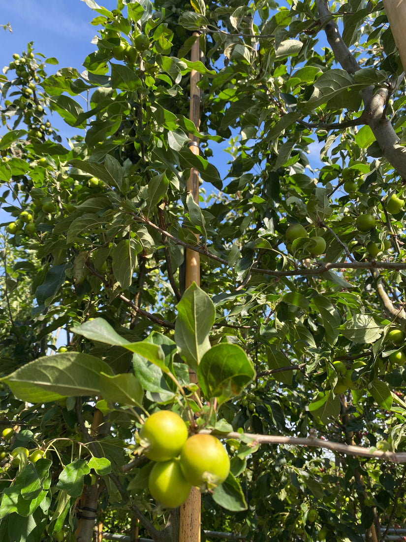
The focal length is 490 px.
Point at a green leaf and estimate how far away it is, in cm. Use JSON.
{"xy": [116, 340], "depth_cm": 36.7}
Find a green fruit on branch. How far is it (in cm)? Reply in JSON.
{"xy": [204, 461], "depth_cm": 35.0}
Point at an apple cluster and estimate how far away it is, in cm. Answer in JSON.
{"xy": [180, 459], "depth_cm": 36.7}
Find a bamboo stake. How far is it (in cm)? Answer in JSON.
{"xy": [194, 173], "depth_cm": 99.8}
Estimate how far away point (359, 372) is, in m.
0.757
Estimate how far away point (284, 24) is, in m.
0.857
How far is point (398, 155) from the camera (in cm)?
66.8
